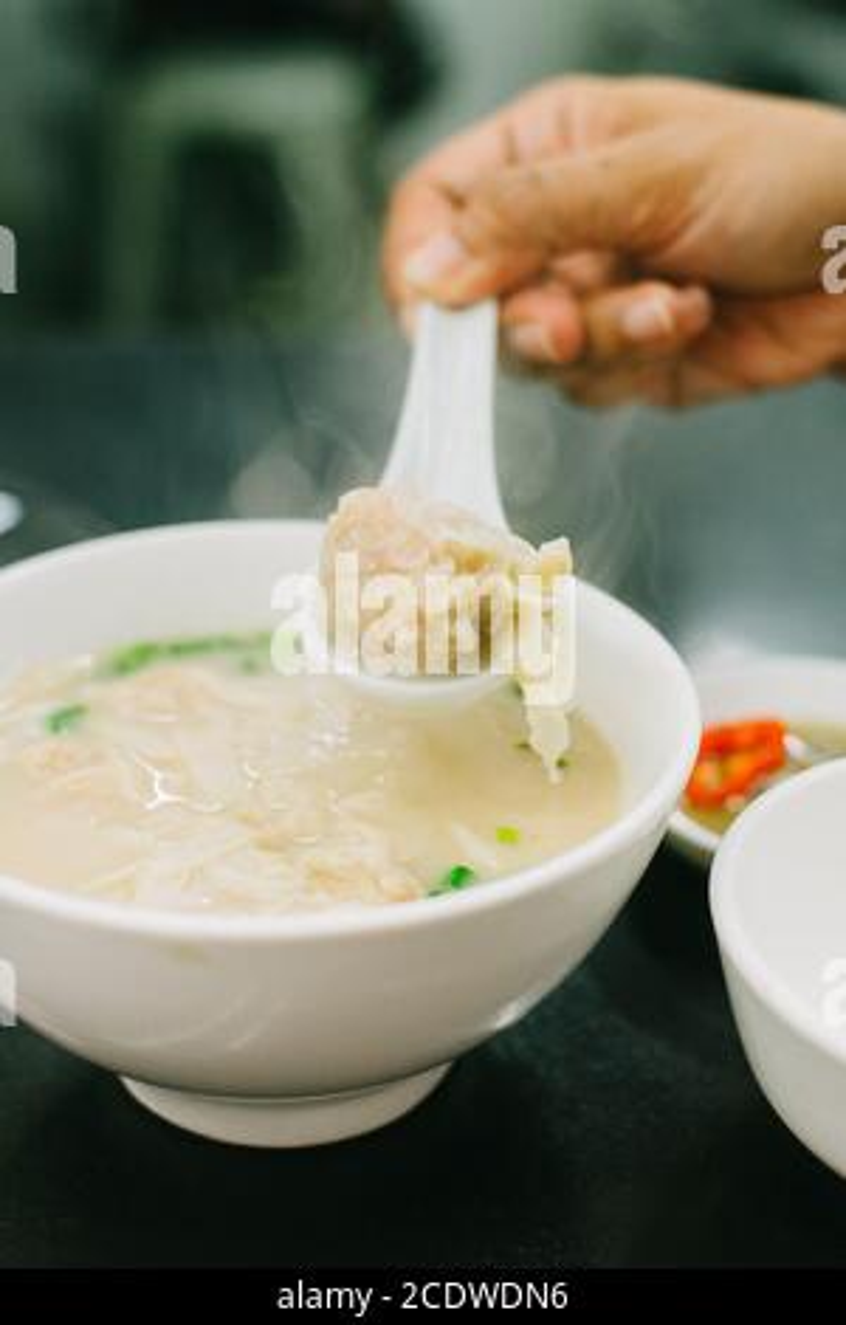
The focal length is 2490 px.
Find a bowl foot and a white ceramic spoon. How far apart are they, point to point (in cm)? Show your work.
Bowl foot: at (289, 1112), depth ≈ 52.0 cm
White ceramic spoon: at (441, 469), depth ≈ 64.8 cm
Difference in the image plane ≈ 14.8 cm
Depth difference = 64.8 - 52.0 = 12.8 cm
Distance = √(difference in the image plane² + depth difference²) = √(14.8² + 12.8²) = 19.6 cm
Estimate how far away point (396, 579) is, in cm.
55.5
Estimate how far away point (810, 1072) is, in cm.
48.7
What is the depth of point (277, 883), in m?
0.52
